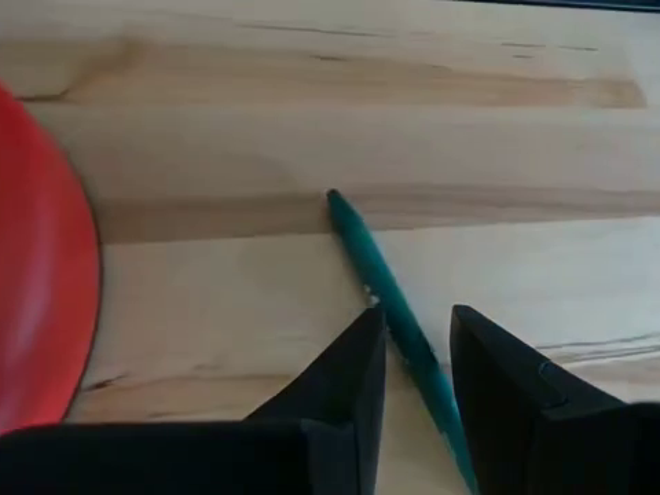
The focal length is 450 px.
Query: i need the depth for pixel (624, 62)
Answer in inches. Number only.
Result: 6.7
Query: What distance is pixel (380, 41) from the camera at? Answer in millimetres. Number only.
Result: 158
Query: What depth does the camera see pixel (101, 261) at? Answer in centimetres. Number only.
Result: 11.7
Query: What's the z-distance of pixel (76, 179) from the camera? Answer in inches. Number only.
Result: 4.8
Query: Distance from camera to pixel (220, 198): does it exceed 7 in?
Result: no
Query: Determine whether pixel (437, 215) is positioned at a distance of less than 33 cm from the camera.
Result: yes
